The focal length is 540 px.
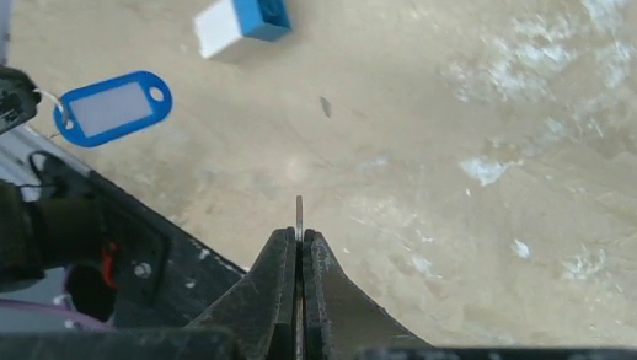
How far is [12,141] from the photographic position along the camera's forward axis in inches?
23.26

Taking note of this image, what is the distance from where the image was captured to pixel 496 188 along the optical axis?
0.978ft

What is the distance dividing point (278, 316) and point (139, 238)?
1.337ft

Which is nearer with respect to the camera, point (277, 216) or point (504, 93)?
point (504, 93)

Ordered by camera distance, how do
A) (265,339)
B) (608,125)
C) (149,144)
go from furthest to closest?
1. (149,144)
2. (608,125)
3. (265,339)

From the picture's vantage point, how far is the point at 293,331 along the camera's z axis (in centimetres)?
8.3

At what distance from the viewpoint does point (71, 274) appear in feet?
1.75

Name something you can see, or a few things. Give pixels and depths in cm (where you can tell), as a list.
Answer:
- bright blue oval plastic tag (113, 109): 19.6 cm
- thin metal key blade (299, 211)

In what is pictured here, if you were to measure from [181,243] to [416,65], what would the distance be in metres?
0.25

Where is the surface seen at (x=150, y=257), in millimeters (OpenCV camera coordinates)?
(-145, 67, 456)

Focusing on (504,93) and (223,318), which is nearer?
(223,318)

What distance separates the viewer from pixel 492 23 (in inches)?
11.48

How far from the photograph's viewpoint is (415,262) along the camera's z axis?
0.33 metres

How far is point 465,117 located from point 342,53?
0.303ft

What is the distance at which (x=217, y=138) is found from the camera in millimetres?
416

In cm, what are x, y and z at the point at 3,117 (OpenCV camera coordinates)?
(-10.9, -2.2, 18.0)

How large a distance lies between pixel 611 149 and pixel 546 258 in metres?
0.07

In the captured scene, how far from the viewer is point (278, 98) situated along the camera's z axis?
0.38m
